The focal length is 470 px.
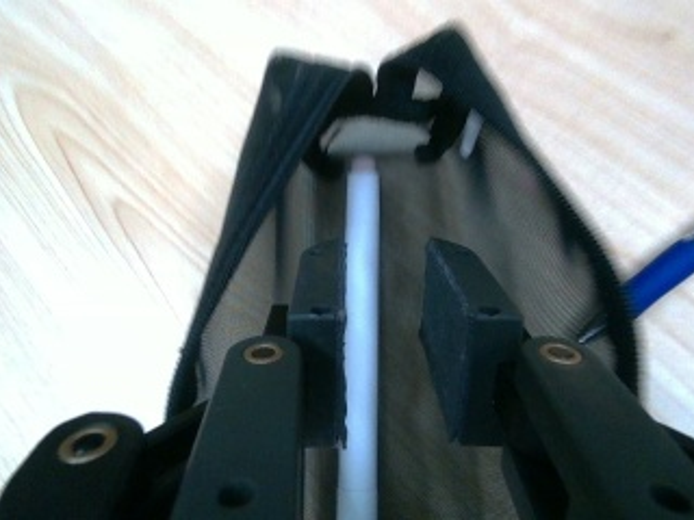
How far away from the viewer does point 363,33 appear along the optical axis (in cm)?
22.0

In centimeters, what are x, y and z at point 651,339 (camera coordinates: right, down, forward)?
(10.6, 2.8, 16.6)

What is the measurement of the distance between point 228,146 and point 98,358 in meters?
0.101

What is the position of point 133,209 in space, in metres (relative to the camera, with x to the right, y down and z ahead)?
(-0.090, -0.022, 0.196)

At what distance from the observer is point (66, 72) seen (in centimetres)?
22.4

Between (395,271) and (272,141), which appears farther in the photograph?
(395,271)

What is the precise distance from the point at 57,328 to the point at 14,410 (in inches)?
1.29

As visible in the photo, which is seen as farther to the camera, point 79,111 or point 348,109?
point 79,111

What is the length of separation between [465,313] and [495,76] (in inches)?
6.40

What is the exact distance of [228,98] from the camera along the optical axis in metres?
0.212

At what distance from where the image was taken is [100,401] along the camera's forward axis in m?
0.170

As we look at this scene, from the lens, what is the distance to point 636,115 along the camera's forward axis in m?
0.196

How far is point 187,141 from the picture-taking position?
0.676 feet

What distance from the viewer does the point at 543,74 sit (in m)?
0.206

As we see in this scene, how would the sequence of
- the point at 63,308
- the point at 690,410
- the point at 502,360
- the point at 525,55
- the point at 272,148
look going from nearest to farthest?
the point at 502,360 < the point at 272,148 < the point at 690,410 < the point at 63,308 < the point at 525,55

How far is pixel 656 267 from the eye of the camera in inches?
6.52

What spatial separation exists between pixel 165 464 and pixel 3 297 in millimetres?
168

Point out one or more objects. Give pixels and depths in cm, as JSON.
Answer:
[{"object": "thin white stick", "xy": [363, 217], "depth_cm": 17.6}, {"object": "pouch", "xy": [541, 217], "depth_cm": 18.2}]
